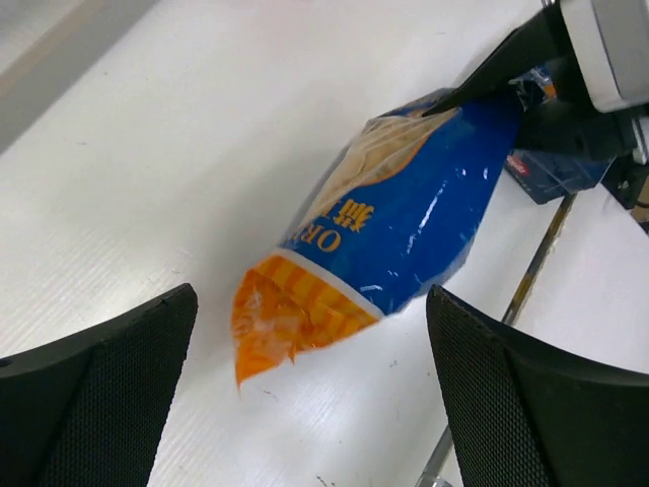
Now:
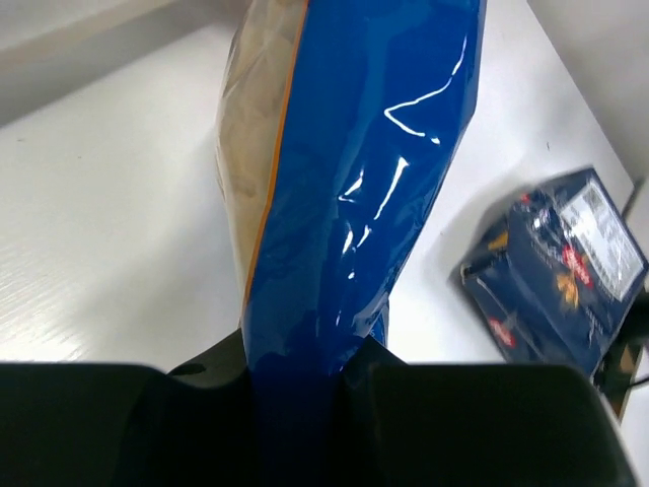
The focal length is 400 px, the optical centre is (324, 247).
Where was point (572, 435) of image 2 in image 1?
on the gripper
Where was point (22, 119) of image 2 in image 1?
[102, 59]
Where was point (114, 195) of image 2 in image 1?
[178, 103]
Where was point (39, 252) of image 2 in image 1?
[140, 151]
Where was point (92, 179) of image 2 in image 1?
[160, 93]
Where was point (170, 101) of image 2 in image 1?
[199, 22]
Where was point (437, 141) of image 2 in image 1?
moved
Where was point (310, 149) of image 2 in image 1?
moved
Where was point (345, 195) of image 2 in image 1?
moved
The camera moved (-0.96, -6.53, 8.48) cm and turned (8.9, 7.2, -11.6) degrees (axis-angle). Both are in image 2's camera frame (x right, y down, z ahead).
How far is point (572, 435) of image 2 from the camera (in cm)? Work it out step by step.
In image 1: it moves with the camera, so can't triangulate
Depth ≈ 3.0 cm
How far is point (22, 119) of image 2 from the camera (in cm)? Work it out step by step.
In image 1: (102, 59)
Lens distortion: small
Without the rotation = (102, 59) rotated by (-8.9, -7.2, 11.6) degrees = (88, 74)
Shift in x = 88 − 22 = 66 px
Pixels from centre = 88 − 324 = -236 px
Depth = (focal length × move right − pixels from centre × move ahead) / shift = (400 × (-0.96) − (-236) × 8.48) / 66 = (-384 − (-2001.28)) / 66 = 1617.28 / 66 = 24.5 cm
